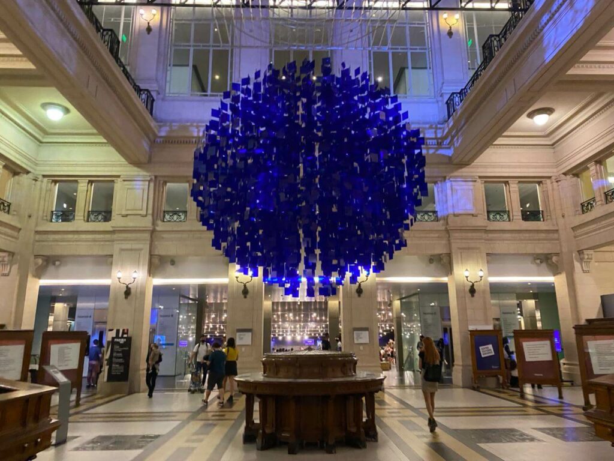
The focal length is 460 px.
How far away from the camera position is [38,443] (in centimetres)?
300

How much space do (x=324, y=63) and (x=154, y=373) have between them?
293 inches

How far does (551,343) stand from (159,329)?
1167 centimetres

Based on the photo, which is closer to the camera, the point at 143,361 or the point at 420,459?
the point at 420,459

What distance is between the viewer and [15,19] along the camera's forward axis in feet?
21.7

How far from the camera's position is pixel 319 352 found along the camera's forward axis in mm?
5750

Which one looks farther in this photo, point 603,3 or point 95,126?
point 95,126

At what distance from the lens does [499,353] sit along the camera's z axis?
11031 mm

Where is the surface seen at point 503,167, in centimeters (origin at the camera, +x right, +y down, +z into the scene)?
(554, -178, 1287)

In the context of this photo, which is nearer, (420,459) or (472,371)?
(420,459)

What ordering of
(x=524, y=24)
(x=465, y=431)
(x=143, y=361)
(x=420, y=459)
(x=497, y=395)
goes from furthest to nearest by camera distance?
(x=143, y=361)
(x=497, y=395)
(x=524, y=24)
(x=465, y=431)
(x=420, y=459)

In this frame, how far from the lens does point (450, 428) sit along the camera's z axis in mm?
6297

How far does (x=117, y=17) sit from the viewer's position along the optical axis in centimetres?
1367

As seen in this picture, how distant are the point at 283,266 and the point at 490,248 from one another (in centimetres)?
854

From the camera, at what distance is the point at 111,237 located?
12.1 m

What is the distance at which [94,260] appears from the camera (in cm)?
1230

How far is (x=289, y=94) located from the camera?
5.34m

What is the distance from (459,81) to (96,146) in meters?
10.3

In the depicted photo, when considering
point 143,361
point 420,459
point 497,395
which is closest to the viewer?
point 420,459

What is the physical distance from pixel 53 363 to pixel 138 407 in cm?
184

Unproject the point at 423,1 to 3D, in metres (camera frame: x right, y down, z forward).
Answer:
(3.36, -6.59, 13.17)

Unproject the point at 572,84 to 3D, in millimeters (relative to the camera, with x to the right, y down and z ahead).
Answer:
(5353, -2927, 9203)

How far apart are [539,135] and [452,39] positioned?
3.76 m
